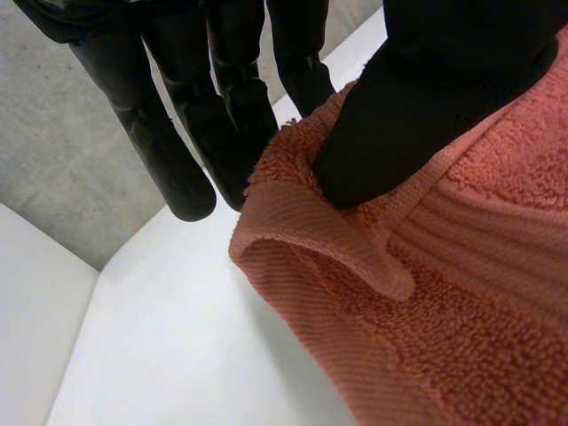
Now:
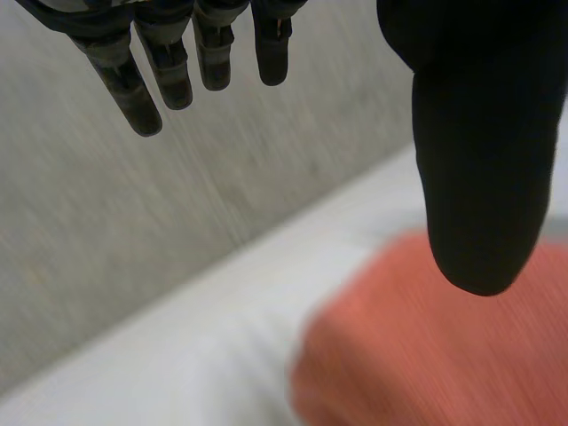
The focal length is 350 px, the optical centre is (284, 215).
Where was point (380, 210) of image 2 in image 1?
out of view
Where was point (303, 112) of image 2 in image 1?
out of view
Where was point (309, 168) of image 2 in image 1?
out of view
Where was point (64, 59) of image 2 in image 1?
out of view
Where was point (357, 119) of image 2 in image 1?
out of view
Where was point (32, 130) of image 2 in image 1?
out of view
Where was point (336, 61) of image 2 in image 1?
out of view
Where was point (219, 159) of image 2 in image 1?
out of view
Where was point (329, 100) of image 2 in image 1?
out of view
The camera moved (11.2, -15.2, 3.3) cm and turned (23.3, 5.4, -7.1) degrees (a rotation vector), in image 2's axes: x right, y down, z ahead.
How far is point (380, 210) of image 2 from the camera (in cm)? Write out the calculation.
Same point in image 1: out of view, so can't triangulate
Estimated depth ≈ 59.4 cm
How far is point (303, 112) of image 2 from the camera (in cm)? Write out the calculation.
Same point in image 1: out of view, so can't triangulate
Estimated depth ≈ 71.0 cm
